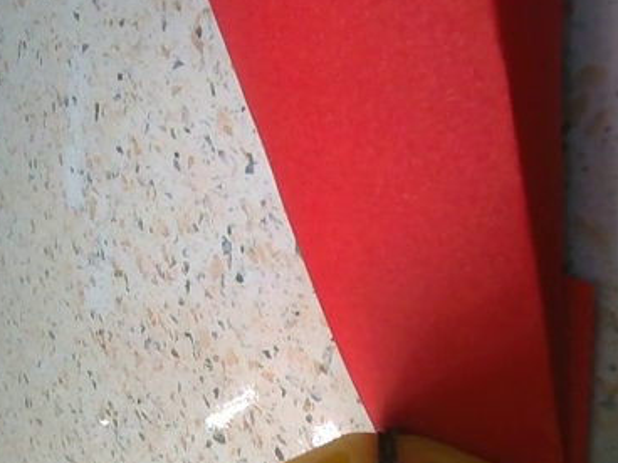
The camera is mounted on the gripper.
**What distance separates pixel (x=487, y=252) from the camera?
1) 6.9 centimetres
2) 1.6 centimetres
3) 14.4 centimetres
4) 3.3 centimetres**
1

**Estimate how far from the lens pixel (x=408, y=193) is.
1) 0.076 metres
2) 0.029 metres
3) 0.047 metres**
1

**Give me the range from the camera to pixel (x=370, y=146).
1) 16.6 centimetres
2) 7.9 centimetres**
2

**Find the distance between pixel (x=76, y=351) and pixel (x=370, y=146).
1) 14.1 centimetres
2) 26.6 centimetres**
1

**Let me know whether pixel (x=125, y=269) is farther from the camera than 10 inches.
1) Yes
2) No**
2

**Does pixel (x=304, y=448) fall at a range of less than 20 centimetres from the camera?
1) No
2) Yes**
2

